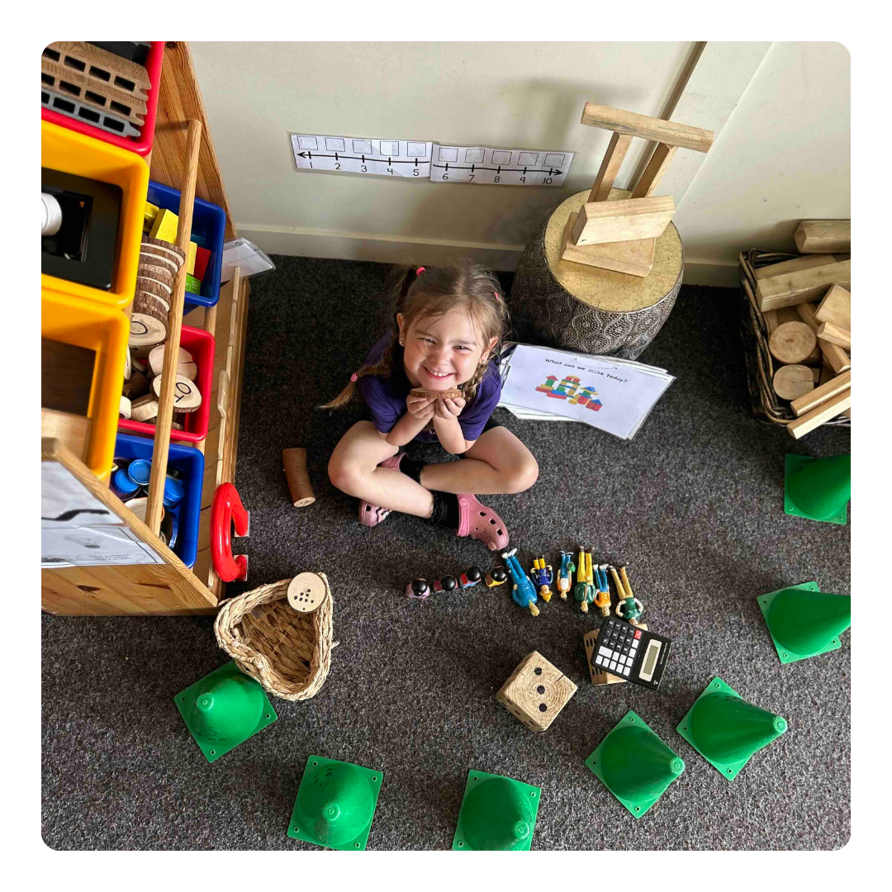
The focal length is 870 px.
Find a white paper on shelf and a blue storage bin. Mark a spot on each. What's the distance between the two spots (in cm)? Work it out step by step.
White paper on shelf: pixel (581, 387), depth ≈ 194.3 cm
Blue storage bin: pixel (206, 238), depth ≈ 192.0 cm
Offset in the image plane ≈ 88.8 cm
Depth offset = 194.3 - 192.0 = 2.3 cm
Distance = sqrt(offset in the image plane^2 + depth offset^2) = sqrt(88.8^2 + 2.3^2) = 88.8 cm
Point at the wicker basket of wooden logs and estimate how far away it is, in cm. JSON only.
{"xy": [789, 341], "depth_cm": 200.8}
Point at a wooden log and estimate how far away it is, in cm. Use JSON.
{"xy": [647, 127], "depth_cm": 165.9}
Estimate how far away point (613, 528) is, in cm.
203.4
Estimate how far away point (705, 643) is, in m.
1.95
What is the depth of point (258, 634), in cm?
181.4
